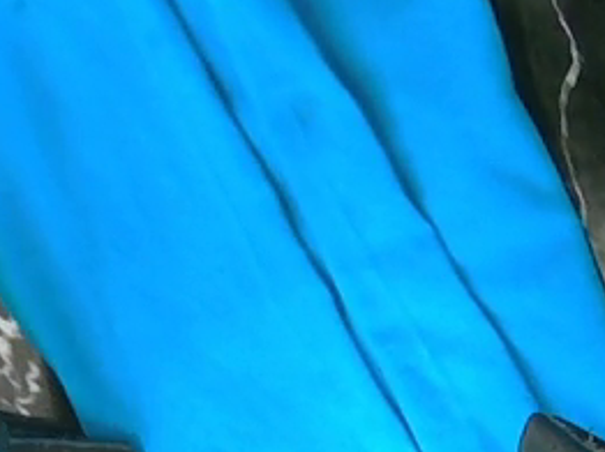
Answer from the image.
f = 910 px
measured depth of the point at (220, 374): 31.5 cm
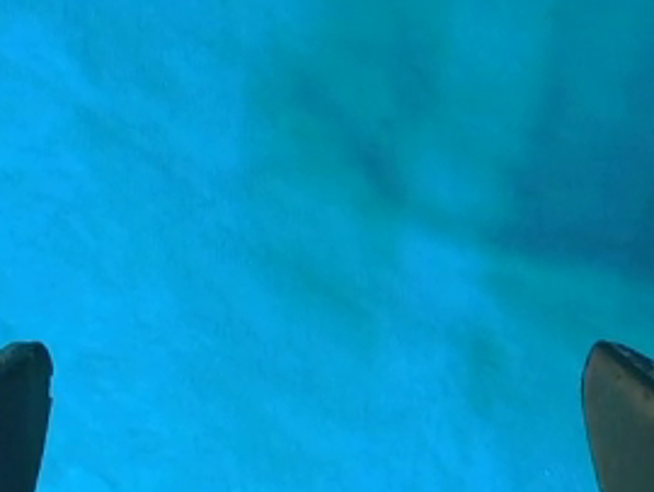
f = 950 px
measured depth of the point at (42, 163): 23.2 cm
